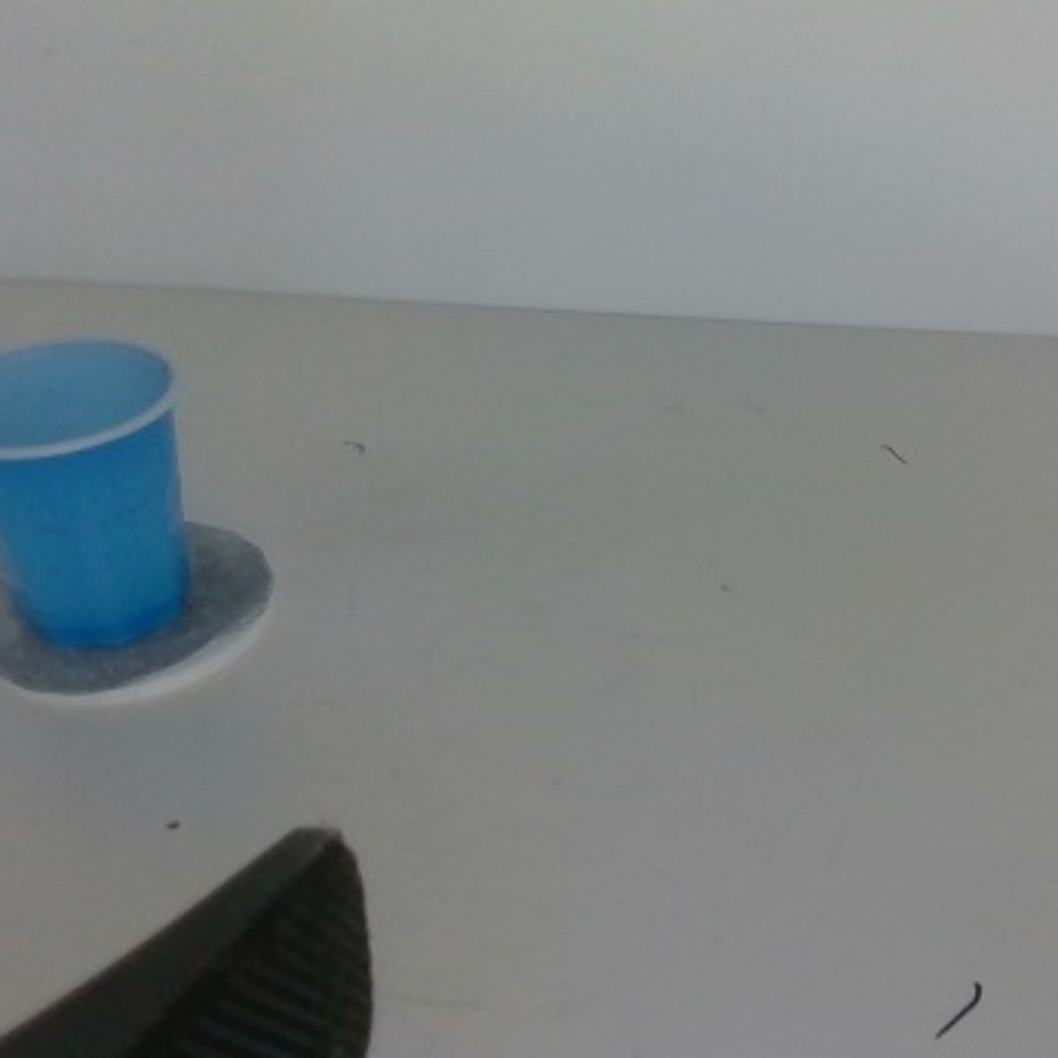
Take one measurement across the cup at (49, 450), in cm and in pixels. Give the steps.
True size ≈ 9.2 cm
Edges: (41, 343), (65, 646)
Size in the image = √((65 - 41)² + (646 - 343)²) = 304 px
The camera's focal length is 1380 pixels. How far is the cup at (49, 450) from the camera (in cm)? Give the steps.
Depth = focal length · true size / size in the image = 1380 · 9.2 / 304 = 41.8 cm
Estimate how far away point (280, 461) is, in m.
0.53
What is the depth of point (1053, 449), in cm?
54.7
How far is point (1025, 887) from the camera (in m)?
0.36
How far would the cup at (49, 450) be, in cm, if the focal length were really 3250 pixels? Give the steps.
Depth = focal length · true size / size in the image = 3250 · 9.2 / 304 = 98.4 cm
